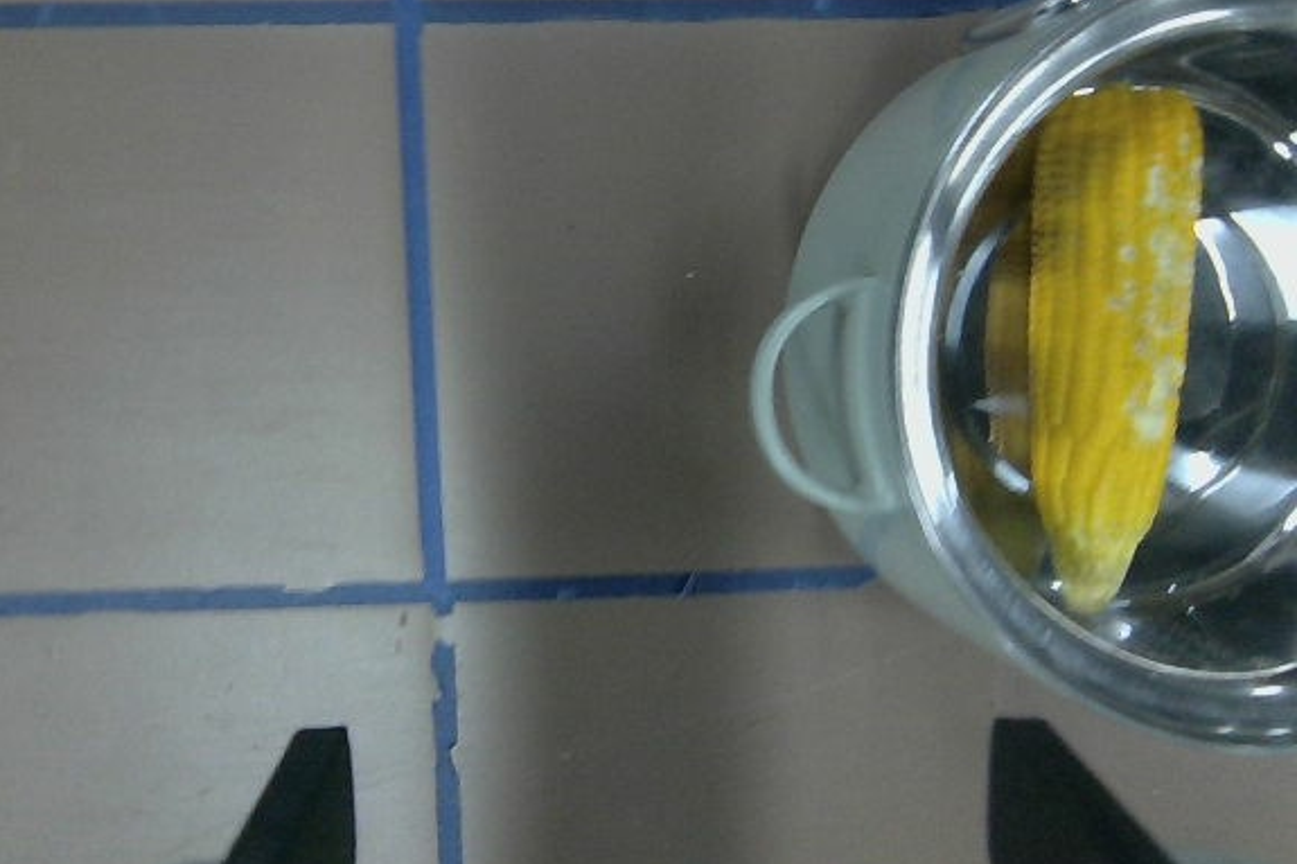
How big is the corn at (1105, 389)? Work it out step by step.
True span ≈ 18.2 cm
Edge pixels: (1092, 613), (1123, 86)
Apparent span = sqrt((1123 - 1092)^2 + (613 - 86)^2) = 528 px
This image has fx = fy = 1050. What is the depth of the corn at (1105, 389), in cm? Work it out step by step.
Depth = focal length * true span / apparent span = 1050 * 18.2 / 528 = 36.2 cm
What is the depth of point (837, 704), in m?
0.443
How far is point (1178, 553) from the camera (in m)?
0.403
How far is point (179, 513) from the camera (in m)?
0.423
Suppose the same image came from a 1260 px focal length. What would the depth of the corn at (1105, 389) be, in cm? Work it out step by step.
Depth = focal length * true span / apparent span = 1260 * 18.2 / 528 = 43.4 cm
